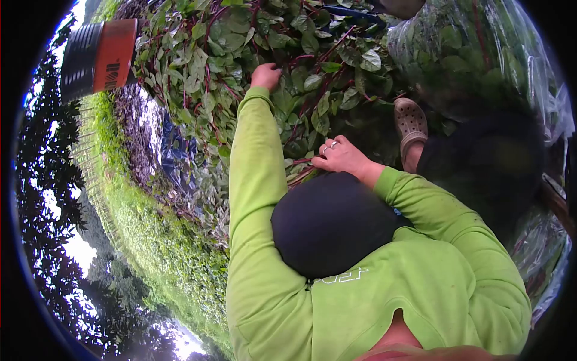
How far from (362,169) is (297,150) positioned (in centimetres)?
24.4

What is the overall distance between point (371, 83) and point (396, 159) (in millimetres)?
263

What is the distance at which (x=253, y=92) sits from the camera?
1.179ft

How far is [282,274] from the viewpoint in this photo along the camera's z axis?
0.671ft

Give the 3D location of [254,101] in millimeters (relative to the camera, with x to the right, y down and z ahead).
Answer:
(-90, -154, 341)

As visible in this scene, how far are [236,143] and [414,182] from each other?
0.336 metres

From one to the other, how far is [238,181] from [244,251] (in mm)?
114

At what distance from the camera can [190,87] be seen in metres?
0.418

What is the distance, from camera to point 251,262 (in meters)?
0.205

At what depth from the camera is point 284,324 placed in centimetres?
14.9

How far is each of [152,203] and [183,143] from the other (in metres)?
3.037

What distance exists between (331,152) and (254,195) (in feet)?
0.719

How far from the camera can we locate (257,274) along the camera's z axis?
0.643ft

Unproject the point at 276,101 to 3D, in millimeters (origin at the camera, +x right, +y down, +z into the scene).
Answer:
(-62, -213, 477)

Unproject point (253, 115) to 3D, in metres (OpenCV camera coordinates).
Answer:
(-0.087, -0.118, 0.329)

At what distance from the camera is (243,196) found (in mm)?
269

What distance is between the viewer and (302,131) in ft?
1.783

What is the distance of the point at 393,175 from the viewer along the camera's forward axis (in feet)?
1.074
